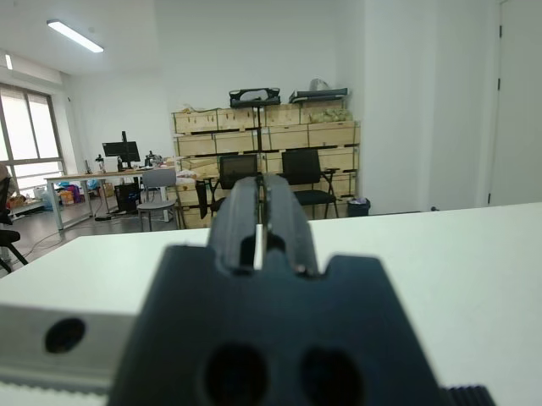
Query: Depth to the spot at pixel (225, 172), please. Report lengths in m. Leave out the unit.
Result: 2.51
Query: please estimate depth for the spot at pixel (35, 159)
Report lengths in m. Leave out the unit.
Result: 4.28
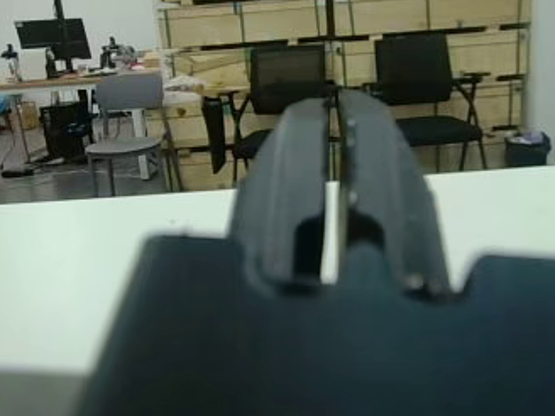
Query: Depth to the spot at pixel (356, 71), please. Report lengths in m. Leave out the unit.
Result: 2.61
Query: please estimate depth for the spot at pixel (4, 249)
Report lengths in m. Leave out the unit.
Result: 0.58
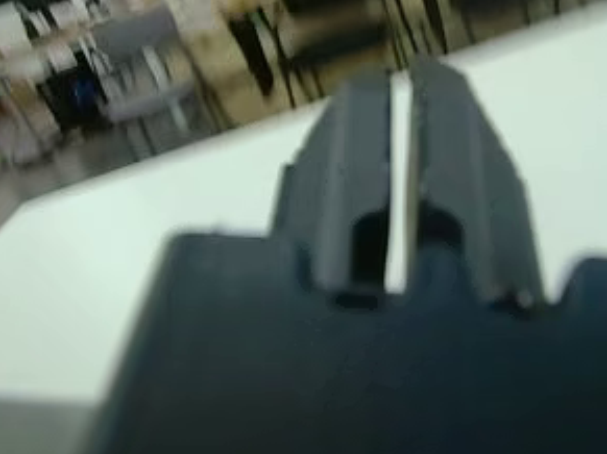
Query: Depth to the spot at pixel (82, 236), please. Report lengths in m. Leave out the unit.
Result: 0.65
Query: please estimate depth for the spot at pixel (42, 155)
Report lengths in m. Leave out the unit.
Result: 3.81
